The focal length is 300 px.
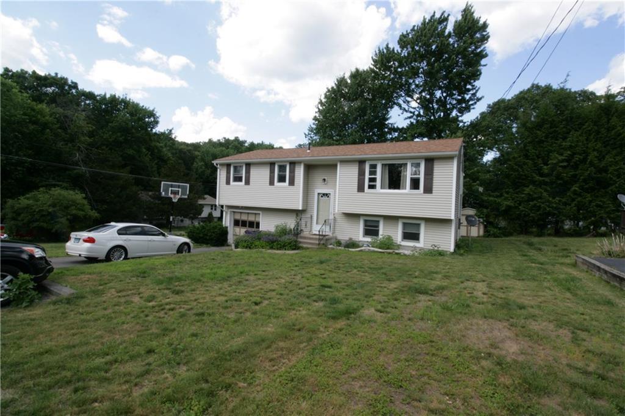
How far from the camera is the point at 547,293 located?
617 centimetres

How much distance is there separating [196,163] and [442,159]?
140 ft

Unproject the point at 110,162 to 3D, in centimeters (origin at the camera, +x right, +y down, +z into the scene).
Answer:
(-1941, -437, 2933)

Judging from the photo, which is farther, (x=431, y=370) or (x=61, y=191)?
(x=61, y=191)

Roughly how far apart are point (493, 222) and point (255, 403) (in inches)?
997

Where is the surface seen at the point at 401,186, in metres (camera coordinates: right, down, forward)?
(3.92, -0.95, 13.38)

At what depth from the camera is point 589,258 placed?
344 inches

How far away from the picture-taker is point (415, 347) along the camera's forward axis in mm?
3615

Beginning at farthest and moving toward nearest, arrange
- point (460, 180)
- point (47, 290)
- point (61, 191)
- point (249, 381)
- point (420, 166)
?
point (61, 191) > point (460, 180) > point (420, 166) > point (47, 290) > point (249, 381)

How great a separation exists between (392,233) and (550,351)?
10233 mm

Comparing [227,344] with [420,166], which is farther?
[420,166]

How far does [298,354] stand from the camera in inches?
134

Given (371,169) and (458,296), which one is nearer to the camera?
(458,296)

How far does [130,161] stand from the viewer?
36.0 metres

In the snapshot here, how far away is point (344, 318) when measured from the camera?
454 centimetres

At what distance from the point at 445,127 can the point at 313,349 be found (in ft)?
82.1

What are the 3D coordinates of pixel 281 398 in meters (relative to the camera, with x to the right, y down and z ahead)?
(-0.27, 1.64, 2.63)

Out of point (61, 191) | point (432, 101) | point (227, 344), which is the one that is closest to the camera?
point (227, 344)

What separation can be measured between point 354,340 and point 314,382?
3.36ft

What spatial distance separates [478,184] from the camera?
24359 mm

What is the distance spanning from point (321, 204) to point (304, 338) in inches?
478

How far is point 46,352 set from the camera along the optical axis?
330 centimetres

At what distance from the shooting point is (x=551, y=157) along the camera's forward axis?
2098 centimetres
